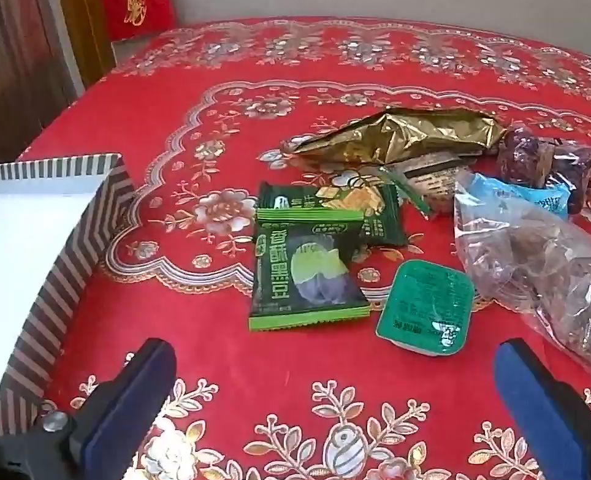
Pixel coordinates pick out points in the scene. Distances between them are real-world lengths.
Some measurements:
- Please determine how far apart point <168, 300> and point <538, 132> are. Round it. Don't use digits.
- thirty-seven centimetres
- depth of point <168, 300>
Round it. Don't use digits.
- twenty-one centimetres
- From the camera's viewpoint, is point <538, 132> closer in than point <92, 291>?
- no
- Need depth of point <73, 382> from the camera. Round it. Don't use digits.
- eighteen centimetres
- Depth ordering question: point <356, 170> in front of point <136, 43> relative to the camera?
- yes
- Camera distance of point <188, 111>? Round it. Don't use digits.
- thirty-seven centimetres
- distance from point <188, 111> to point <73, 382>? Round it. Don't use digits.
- twenty-nine centimetres
